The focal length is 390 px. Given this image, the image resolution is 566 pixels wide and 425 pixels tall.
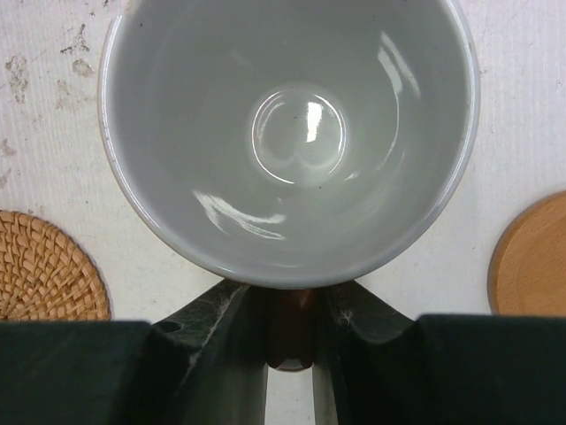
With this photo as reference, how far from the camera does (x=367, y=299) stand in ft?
0.301

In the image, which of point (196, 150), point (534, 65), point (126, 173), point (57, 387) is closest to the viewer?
point (57, 387)

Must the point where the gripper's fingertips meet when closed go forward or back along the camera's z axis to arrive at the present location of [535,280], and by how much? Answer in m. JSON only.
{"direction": "forward", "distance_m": 0.028}

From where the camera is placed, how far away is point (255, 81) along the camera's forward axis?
4.68 inches

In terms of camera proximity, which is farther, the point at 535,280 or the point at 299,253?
the point at 535,280

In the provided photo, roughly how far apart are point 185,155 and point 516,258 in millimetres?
158

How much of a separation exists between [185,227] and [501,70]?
164 mm

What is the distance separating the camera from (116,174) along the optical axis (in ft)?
0.285

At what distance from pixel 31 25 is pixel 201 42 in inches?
5.49

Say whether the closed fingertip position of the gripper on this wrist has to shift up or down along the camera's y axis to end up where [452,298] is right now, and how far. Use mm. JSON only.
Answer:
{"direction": "down", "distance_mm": 25}

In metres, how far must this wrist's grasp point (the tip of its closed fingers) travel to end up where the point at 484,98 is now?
0.119

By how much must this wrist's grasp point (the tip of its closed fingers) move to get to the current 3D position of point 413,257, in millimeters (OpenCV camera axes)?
(61, 4, 36)

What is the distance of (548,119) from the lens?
17.4 centimetres

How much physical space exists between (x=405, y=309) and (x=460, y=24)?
141 mm

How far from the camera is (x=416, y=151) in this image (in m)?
0.098

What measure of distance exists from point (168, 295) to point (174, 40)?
5.37 inches

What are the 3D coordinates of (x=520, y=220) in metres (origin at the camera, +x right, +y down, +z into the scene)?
(0.113, 0.004, 0.177)

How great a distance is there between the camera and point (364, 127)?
120 millimetres

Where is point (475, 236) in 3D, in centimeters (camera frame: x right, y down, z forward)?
(9.4, 1.2, 18.2)

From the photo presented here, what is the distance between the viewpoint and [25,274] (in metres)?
0.195

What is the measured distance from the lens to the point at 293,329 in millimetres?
113

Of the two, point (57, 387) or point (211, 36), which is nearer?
point (57, 387)

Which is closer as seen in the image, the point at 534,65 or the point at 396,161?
the point at 396,161

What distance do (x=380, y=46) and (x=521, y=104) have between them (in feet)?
0.372

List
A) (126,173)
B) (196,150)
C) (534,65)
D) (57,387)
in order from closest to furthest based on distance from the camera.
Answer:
(57,387), (126,173), (196,150), (534,65)

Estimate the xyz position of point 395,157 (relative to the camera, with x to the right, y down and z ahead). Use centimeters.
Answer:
(3.1, -1.5, 10.6)

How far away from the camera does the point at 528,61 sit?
172 mm
